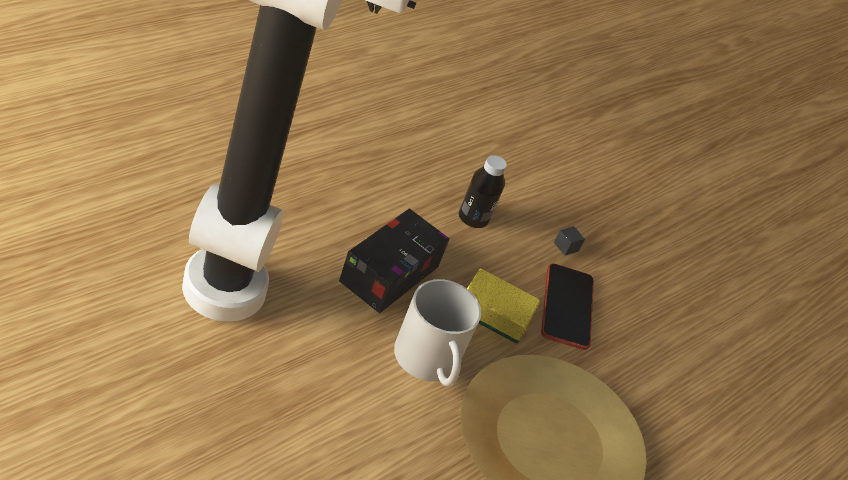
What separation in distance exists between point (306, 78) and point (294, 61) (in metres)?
0.615

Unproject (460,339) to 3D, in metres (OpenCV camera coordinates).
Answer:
(0.045, 0.123, 1.299)

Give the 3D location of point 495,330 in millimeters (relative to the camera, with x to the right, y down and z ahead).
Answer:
(98, 124, 1437)

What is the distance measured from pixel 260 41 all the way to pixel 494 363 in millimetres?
530

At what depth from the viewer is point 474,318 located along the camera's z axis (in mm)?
1336

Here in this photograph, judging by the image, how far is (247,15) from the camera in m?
1.800

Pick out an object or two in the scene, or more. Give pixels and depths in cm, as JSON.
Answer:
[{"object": "phone", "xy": [568, 307], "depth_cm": 150.0}, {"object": "plate", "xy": [549, 423], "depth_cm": 134.9}]

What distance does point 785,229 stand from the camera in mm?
1782

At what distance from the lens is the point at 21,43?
1.596 m

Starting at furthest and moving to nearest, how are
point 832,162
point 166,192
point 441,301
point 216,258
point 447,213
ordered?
point 832,162
point 447,213
point 166,192
point 441,301
point 216,258

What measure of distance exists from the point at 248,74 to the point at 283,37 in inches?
2.73

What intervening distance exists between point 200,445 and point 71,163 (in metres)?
0.483

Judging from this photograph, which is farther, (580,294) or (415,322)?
(580,294)

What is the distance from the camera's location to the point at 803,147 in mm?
1977

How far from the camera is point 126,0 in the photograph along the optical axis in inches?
68.49

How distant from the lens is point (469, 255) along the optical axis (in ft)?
5.029

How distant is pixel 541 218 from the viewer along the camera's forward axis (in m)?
1.633

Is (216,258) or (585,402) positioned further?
(585,402)
